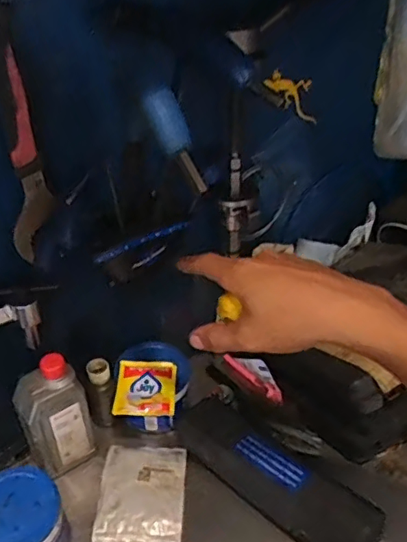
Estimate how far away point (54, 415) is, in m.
0.676
